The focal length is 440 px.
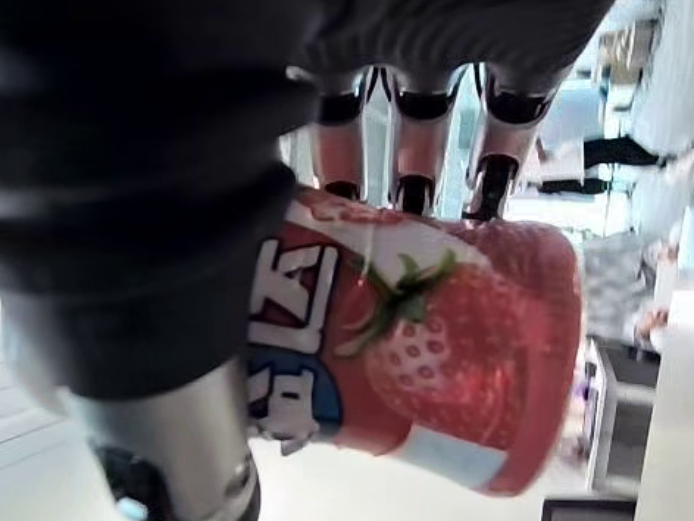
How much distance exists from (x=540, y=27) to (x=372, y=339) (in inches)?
2.51

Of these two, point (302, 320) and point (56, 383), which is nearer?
point (56, 383)

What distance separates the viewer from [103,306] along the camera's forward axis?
0.06m

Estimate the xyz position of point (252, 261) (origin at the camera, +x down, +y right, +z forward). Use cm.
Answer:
(0.0, -1.4, 6.5)

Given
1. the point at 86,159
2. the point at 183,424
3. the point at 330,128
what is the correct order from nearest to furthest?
the point at 86,159, the point at 183,424, the point at 330,128

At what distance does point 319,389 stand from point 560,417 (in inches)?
1.92

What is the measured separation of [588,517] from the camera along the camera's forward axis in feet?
4.04

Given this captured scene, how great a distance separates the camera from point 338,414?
9.1 centimetres

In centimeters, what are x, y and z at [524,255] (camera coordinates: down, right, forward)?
(-0.1, 3.8, 9.6)

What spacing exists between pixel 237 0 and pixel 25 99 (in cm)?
2.3

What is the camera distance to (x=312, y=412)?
0.09 m

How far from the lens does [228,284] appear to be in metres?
0.06

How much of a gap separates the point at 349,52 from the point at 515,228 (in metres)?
0.05

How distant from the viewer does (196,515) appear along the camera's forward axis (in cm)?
7.5

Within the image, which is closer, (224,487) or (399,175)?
(224,487)

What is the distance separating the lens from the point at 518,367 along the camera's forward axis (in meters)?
0.09

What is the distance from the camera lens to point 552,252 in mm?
97

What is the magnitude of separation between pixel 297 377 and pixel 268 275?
0.02 meters

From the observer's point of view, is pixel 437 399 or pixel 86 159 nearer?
pixel 86 159

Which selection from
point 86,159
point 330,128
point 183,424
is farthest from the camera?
point 330,128

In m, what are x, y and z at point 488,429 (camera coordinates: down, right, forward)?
(0.034, 0.029, 0.088)

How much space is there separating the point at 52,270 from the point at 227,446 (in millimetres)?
41

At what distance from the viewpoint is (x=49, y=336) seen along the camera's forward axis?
5.8 centimetres
